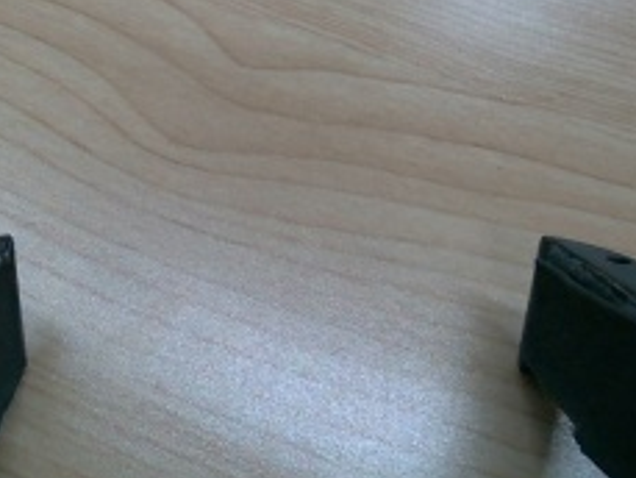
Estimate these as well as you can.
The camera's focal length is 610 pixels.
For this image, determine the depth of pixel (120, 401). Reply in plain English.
Looks like 96mm.
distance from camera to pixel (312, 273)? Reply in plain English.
112mm from the camera.
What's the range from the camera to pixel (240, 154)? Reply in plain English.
122mm, roughly.
